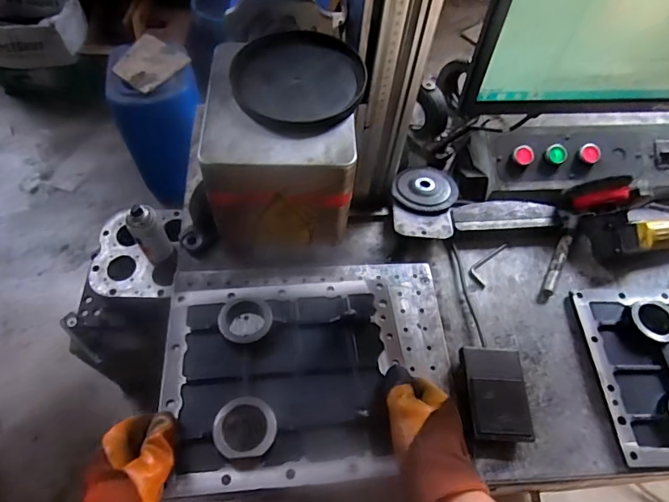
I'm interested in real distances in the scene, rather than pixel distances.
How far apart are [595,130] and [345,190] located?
1.791 ft

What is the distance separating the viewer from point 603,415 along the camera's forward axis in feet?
1.761

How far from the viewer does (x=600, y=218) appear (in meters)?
0.621

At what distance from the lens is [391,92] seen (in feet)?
1.618

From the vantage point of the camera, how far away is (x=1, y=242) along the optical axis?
1.484 meters

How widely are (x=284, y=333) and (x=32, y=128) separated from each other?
1773mm

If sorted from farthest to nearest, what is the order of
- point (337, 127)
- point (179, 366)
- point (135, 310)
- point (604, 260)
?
point (135, 310), point (604, 260), point (179, 366), point (337, 127)

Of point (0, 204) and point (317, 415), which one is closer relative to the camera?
point (317, 415)

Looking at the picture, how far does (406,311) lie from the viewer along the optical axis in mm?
583

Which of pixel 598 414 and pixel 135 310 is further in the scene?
pixel 135 310

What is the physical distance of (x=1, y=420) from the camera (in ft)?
3.841

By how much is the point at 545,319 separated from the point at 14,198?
5.600ft

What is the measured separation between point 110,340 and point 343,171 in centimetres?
96.6

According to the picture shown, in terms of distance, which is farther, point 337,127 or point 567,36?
point 567,36

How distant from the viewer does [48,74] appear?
1.744 metres

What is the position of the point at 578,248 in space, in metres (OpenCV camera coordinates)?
(0.347, -0.004, 0.662)

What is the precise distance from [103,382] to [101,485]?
103.0 cm

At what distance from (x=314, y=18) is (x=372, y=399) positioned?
35.2 centimetres

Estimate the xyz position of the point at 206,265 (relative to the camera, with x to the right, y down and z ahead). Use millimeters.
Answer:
(-175, 19, 605)

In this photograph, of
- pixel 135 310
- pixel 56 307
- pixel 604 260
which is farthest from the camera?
pixel 56 307

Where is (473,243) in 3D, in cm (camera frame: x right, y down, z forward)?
(19.5, -1.1, 64.9)

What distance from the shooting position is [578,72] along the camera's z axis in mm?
459

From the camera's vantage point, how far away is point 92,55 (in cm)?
168.8
